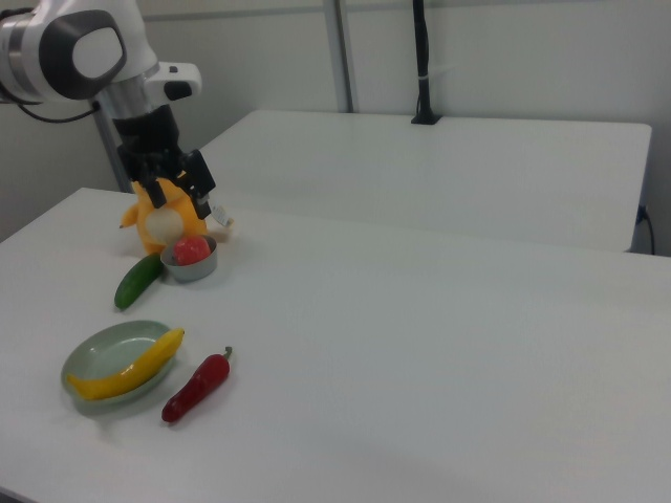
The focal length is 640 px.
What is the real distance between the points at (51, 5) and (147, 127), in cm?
18.0
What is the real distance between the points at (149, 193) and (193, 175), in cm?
12.5
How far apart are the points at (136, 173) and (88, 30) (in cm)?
28.1
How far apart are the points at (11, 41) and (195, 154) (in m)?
0.249
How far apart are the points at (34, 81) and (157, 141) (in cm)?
18.0
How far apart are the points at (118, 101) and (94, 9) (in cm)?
11.2
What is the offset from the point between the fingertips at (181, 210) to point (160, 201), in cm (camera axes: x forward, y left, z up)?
2.0, 3.6, 1.4
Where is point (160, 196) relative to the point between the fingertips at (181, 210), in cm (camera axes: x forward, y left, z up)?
1.8, 3.6, 2.1
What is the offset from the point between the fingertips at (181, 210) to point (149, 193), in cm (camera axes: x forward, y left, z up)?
0.0, 4.7, 2.4
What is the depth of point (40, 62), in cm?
65.8
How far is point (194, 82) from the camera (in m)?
0.797
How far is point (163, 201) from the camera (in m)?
0.953
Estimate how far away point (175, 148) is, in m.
0.847
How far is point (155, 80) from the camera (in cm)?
78.1
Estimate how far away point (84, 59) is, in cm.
67.8
